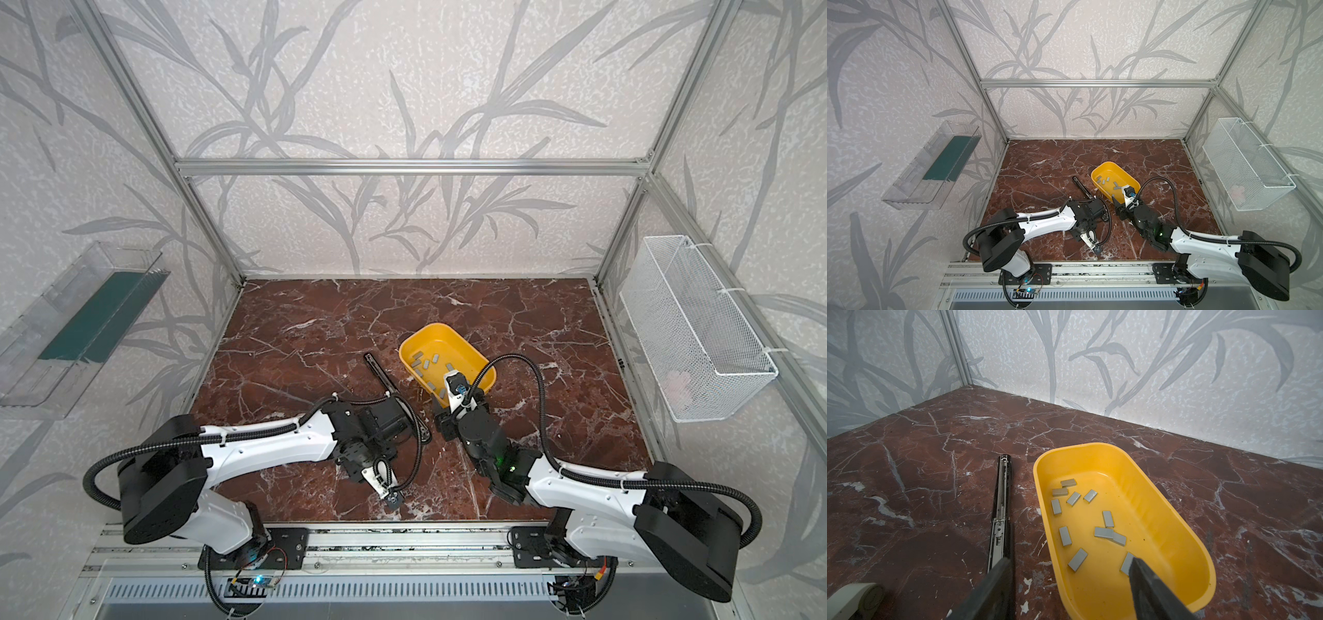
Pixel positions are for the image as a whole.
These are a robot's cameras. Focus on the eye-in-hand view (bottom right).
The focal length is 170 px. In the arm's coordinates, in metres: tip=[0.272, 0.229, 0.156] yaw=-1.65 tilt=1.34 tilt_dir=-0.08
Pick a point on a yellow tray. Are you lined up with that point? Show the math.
Yellow tray: at (1095, 444)
Where the gripper would land if lowered straight down: (1066, 610)
Offset right in the image ≈ 0.053 m
Offset up in the image ≈ 0.232 m
Image right, in the arm's axes = (cos(yaw), sin(yaw)) = (cos(-1.65), sin(-1.65)) = (-0.079, -0.997)
Image up, in the arm's axes = (-sin(yaw), cos(yaw)) = (0.997, -0.079)
Move = offset right × image right + offset up × image up = 0.053 × (-0.079, -0.997) + 0.232 × (0.997, -0.079) = (0.227, -0.071) m
Goal = tip + move = (0.272, 0.229) + (0.227, -0.071) = (0.499, 0.158) m
Length of the move = √(0.227² + (-0.071)²) = 0.238 m
Lined up (within 0.02 m)? 0.238 ≥ 0.02, so no
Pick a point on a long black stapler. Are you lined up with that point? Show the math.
Long black stapler: at (1001, 503)
Where the gripper would land if lowered straight down: (1066, 610)
Offset right in the image ≈ -0.100 m
Offset up in the image ≈ 0.135 m
Image right, in the arm's axes = (cos(yaw), sin(yaw)) = (cos(-1.65), sin(-1.65)) = (-0.079, -0.997)
Image up, in the arm's axes = (-sin(yaw), cos(yaw)) = (0.997, -0.079)
Move = offset right × image right + offset up × image up = -0.100 × (-0.079, -0.997) + 0.135 × (0.997, -0.079) = (0.142, 0.089) m
Goal = tip + move = (0.272, 0.229) + (0.142, 0.089) = (0.414, 0.318) m
Length of the move = √(0.142² + 0.089²) = 0.168 m
Lined up (within 0.02 m)? 0.168 ≥ 0.02, so no
